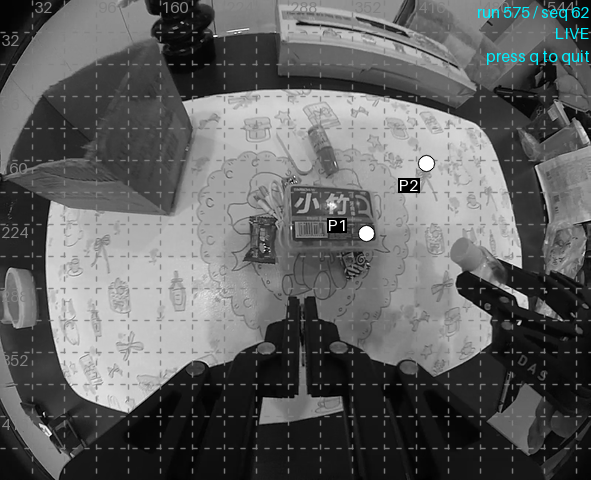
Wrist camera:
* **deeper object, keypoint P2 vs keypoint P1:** keypoint P2
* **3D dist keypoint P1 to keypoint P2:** 17 cm
